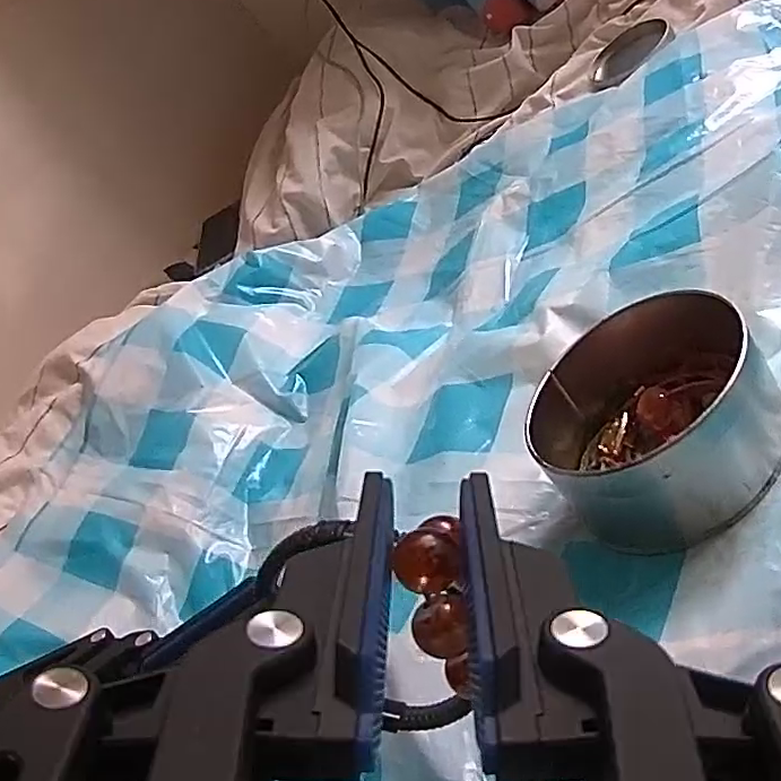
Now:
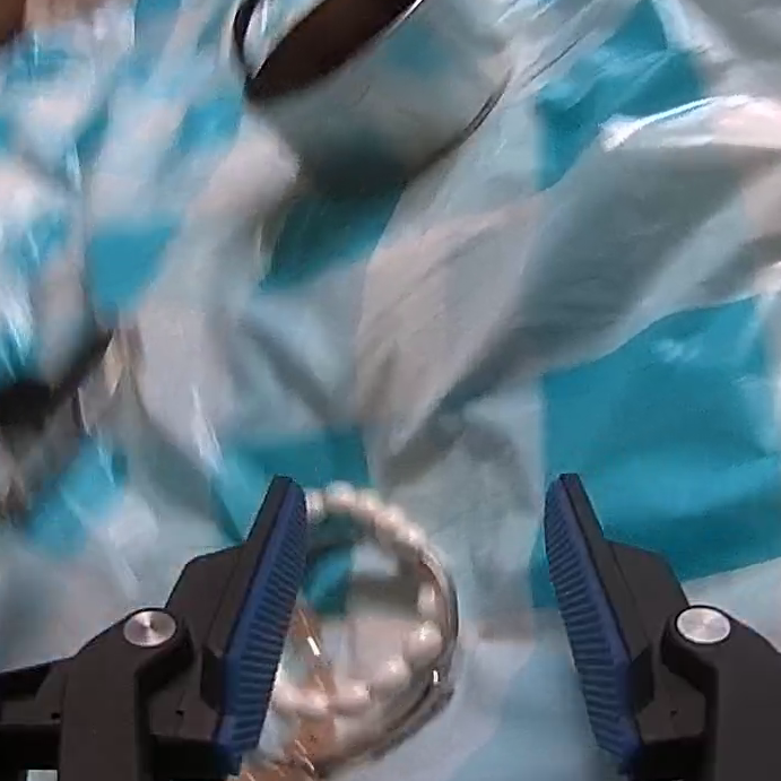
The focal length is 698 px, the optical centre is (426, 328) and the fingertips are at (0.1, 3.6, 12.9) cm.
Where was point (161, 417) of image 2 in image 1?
[431, 749]
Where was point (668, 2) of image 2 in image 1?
out of view
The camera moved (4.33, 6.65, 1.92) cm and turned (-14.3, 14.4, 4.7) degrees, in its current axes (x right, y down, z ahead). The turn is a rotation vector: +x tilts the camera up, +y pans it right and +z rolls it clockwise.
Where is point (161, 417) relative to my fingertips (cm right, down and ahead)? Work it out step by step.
Match in image 1: (431, 749)
Lens distortion: too large to triangulate
Depth by eye ≈ 23.0 cm
Right of the camera ≈ -9.3 cm
Down from the camera ≈ 3.1 cm
From the fingertips = (right, down, depth) - fingertips = (-9.3, 3.1, 23.0) - (0.1, 3.6, 12.9) = (-9.4, -0.5, 10.1) cm
If I closed now, would that point be between the fingertips? no
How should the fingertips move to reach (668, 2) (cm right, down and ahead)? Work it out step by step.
Match in image 1: out of view, so can't triangulate
Depth by eye ≈ 17.8 cm
Right of the camera ≈ 7.0 cm
Down from the camera ≈ -9.5 cm
From the fingertips = (right, down, depth) - fingertips = (7.0, -9.5, 17.8) - (0.1, 3.6, 12.9) = (6.9, -13.1, 4.9) cm
If I closed now, would that point be between the fingertips? no
